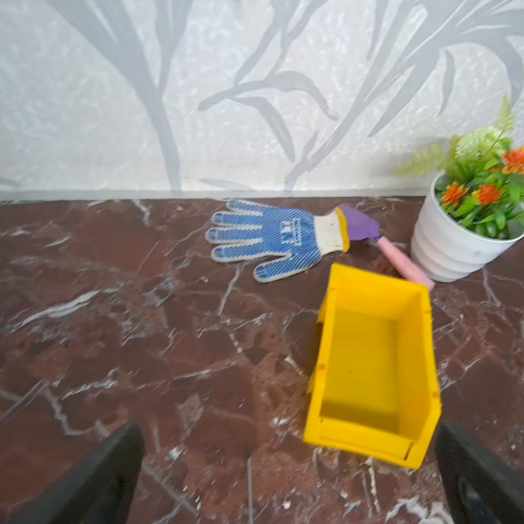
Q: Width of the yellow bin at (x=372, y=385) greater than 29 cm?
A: no
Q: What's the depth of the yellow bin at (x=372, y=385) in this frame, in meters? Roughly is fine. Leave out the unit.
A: 0.38
